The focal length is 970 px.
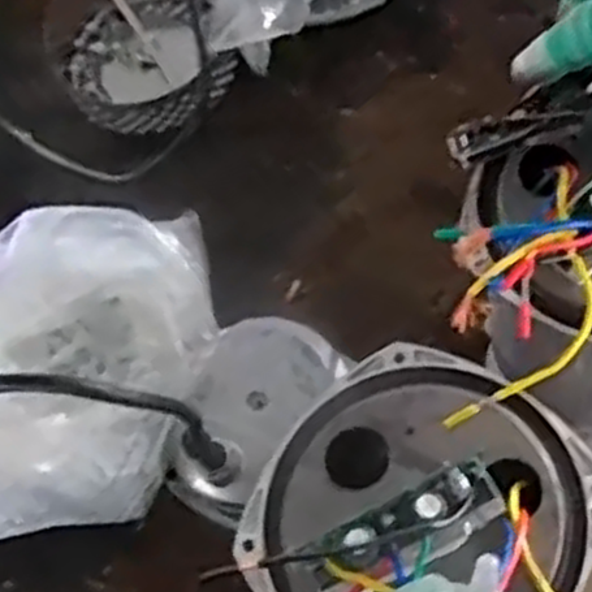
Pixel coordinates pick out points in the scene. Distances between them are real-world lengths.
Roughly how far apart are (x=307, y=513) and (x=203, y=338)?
229mm

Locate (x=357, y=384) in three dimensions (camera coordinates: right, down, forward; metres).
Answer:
(0.026, 0.038, 0.413)

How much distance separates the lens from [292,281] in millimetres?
693

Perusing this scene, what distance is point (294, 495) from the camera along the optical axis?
1.289ft

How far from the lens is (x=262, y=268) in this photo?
27.41 inches

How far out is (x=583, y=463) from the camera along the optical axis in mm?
382

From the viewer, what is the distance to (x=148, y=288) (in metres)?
0.621

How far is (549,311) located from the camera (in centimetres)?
40.9

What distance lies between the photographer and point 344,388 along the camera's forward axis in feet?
1.356

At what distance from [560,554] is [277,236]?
1.285 ft

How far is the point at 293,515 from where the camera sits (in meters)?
0.387

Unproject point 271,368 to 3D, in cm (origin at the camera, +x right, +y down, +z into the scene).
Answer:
(-1.4, 4.5, 59.7)

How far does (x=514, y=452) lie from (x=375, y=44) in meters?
0.473

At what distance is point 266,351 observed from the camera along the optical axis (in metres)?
0.600

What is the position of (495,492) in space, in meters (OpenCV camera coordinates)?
(0.079, 0.078, 0.376)
